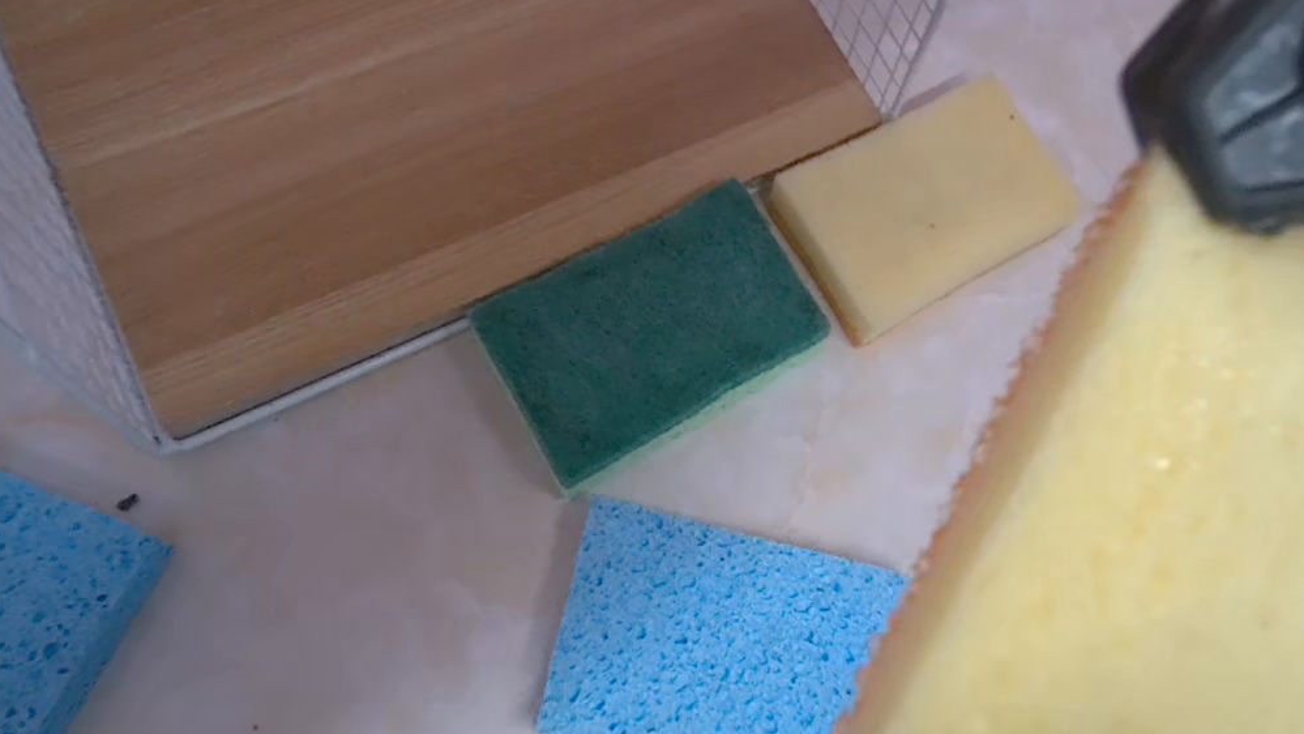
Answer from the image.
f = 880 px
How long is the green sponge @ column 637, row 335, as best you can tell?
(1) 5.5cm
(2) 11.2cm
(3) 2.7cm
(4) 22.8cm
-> (2) 11.2cm
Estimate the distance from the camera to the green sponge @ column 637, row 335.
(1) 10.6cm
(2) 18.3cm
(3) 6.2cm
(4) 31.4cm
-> (4) 31.4cm
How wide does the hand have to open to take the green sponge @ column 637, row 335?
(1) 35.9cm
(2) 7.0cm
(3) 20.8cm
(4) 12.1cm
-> (2) 7.0cm
